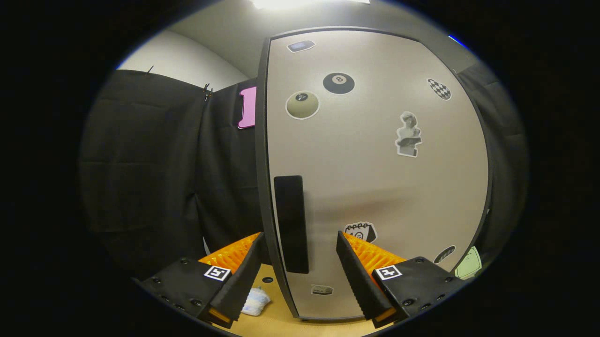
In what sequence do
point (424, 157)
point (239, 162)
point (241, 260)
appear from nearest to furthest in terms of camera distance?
point (241, 260) → point (424, 157) → point (239, 162)

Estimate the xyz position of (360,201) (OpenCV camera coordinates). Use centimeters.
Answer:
(7.1, 4.0, 16.7)

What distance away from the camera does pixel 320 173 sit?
0.18 meters

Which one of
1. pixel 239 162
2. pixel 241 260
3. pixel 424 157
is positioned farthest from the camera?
pixel 239 162

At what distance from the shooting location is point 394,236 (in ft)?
0.50

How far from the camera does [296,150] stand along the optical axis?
188 mm

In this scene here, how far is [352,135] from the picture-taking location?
16.8 centimetres

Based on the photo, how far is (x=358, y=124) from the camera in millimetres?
166

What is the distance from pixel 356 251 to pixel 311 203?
0.302 ft

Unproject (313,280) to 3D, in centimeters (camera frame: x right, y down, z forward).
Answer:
(2.1, 20.1, 18.5)

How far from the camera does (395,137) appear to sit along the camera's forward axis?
0.500 ft

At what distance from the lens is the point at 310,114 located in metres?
0.18

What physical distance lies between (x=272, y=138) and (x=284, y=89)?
91 mm

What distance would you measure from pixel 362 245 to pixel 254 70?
2.65 m

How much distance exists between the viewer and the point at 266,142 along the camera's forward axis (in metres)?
0.20

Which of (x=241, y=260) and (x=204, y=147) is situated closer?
(x=241, y=260)

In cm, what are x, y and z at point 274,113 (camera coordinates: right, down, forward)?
(-3.7, -9.5, 19.8)

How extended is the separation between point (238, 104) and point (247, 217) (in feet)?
2.64

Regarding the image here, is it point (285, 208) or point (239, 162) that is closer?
point (285, 208)

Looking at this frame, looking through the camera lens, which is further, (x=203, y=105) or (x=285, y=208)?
(x=203, y=105)

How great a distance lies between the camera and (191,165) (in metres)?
0.79

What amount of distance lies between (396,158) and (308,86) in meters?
0.16
